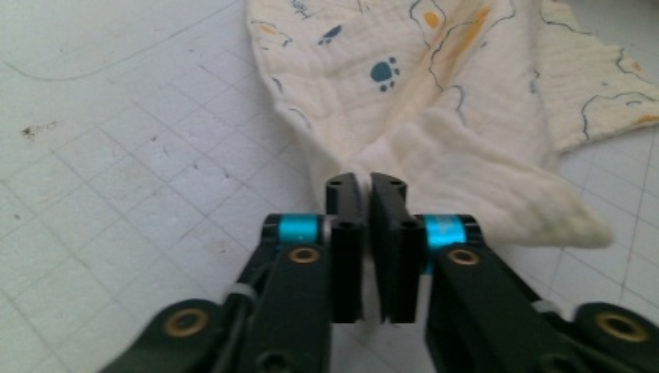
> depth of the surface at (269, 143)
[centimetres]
Depth: 15.5 centimetres.
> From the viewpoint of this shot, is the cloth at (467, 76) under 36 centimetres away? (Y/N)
Y
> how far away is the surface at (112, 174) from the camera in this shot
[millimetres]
Estimated at 138 millimetres.
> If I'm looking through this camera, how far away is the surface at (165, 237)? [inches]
It's about 4.9 inches away.
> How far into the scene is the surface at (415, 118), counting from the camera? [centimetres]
15.2 centimetres, roughly.
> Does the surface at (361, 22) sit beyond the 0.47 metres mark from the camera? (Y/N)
N
